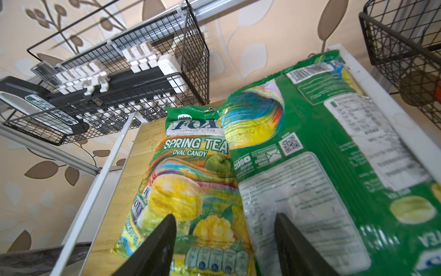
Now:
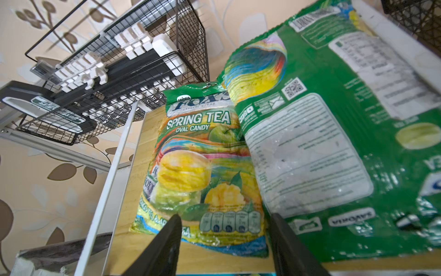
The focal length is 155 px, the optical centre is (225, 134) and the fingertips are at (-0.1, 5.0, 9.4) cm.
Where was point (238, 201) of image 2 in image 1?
[227, 237]
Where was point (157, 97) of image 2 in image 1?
[155, 110]
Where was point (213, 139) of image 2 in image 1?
[209, 167]
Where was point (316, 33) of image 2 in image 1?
[312, 88]
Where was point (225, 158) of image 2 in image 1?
[218, 189]
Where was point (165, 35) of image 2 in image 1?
[170, 55]
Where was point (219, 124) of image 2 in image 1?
[217, 152]
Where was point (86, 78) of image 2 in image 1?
[86, 84]
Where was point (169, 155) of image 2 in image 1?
[163, 178]
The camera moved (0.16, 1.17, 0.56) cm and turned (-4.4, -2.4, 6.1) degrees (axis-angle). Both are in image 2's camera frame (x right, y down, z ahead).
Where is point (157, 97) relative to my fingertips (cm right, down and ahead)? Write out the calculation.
In image 1: (155, 110)
Lens distortion: small
With the camera's turn undone = (155, 110) rotated by (4.4, 2.4, -6.1) degrees = (159, 105)
Disparity in y = 105 - 97 = 8 px, too small to triangulate
Depth by eye ~ 26.1 cm
Right of the camera ~ -11.5 cm
Down from the camera ~ -5.7 cm
Offset = (right, down, depth) - fingertips = (-11.5, -5.7, 26.1) - (-0.1, 5.0, 9.4) = (-11.4, -10.7, 16.7) cm
Would the fingertips close on that exact spot? no
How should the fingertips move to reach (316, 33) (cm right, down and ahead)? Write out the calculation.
In image 1: (312, 88)
Lens distortion: small, but non-square pixels can throw off triangulation
Depth by eye ~ 12.5 cm
Right of the camera ~ 7.3 cm
Down from the camera ~ -7.6 cm
Offset = (right, down, depth) - fingertips = (7.3, -7.6, 12.5) - (-0.1, 5.0, 9.4) = (7.4, -12.6, 3.1) cm
Would the fingertips close on that exact spot? no
